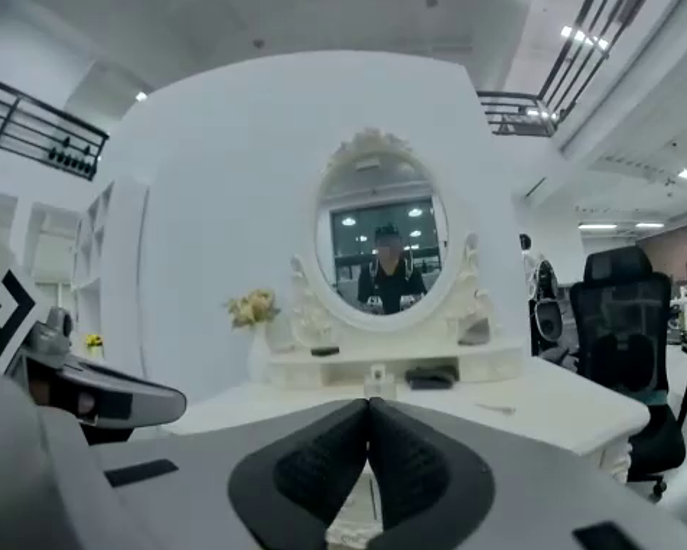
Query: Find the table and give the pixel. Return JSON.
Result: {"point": [550, 404]}
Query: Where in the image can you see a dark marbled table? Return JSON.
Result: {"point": null}
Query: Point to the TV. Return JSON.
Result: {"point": null}
